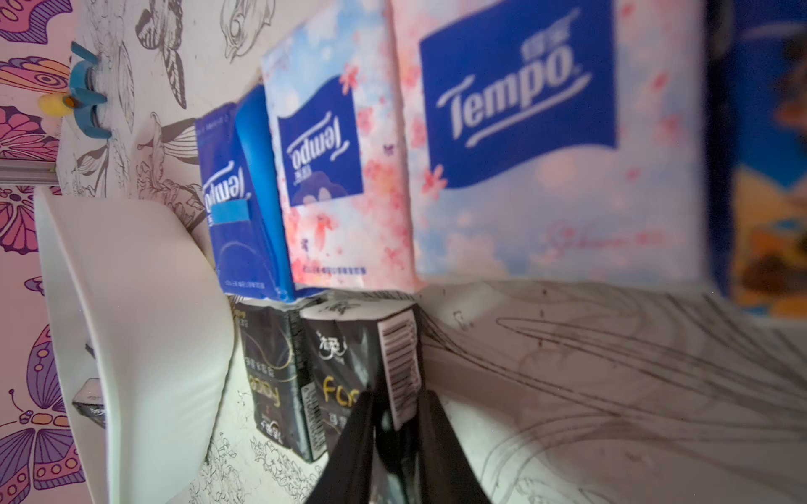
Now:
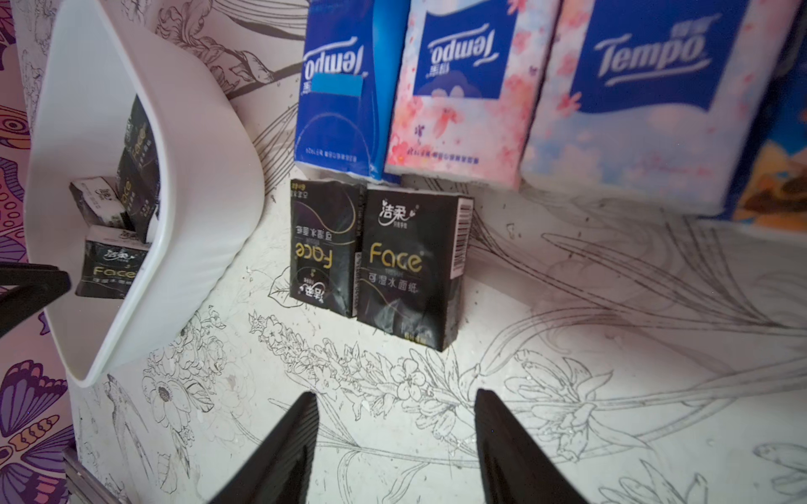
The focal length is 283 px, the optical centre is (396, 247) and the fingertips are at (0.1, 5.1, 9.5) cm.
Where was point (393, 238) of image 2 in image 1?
[338, 374]
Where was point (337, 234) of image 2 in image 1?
[277, 369]
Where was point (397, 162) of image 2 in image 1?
[299, 282]
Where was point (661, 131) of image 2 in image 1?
[559, 191]
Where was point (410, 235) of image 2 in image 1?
[351, 370]
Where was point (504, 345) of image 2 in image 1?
[499, 472]
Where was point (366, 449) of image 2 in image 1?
out of view
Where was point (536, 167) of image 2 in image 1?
[426, 267]
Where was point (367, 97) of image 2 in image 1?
[255, 218]
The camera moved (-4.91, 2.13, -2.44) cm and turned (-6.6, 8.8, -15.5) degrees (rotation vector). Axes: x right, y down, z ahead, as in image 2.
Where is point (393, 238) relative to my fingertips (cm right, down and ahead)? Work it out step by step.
Match in image 1: (338, 374)
Lens distortion: small
Without the rotation = (338, 374) rotated by (6.6, -8.8, 15.5) degrees = (266, 317)
Disparity in x = 266 - 393 = -127 px
Pixels from centre = 266 - 396 = -130 px
Depth = (focal length * move right - pixels from centre * move ahead) / disparity = (283 * (-4.91) - (-130) * (-2.44)) / (-127) = (-1389.53 - 317.2) / (-127) = -1706.73 / (-127) = 13.4 cm
Right of the camera = (x - centre x) * depth / focal length = (393 - 396) * 13.4 / 283 = -0.1 cm
Down from the camera = (y - centre y) * depth / focal length = (238 - 247) * 13.4 / 283 = -0.4 cm
Offset = (right, down, depth) - fingertips = (-0.1, -0.4, 13.4) - (0.1, 5.1, 9.5) = (-0.2, -5.5, 3.9) cm
Between the fingers? no
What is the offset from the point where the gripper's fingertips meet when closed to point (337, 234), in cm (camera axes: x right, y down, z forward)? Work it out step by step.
Match in image 1: (277, 369)
Lens distortion: small
Without the rotation = (277, 369) rotated by (6.6, -8.8, 15.5) degrees = (202, 298)
Disparity in x = 202 - 337 = -135 px
Pixels from centre = 202 - 396 = -194 px
Depth = (focal length * move right - pixels from centre * move ahead) / disparity = (283 * (-4.91) - (-194) * (-2.44)) / (-135) = (-1389.53 - 473.36) / (-135) = -1862.89 / (-135) = 13.8 cm
Right of the camera = (x - centre x) * depth / focal length = (337 - 396) * 13.8 / 283 = -2.9 cm
Down from the camera = (y - centre y) * depth / focal length = (234 - 247) * 13.8 / 283 = -0.6 cm
Offset = (right, down, depth) - fingertips = (-2.9, -0.6, 13.8) - (0.1, 5.1, 9.5) = (-3.0, -5.7, 4.3) cm
Between the fingers? no
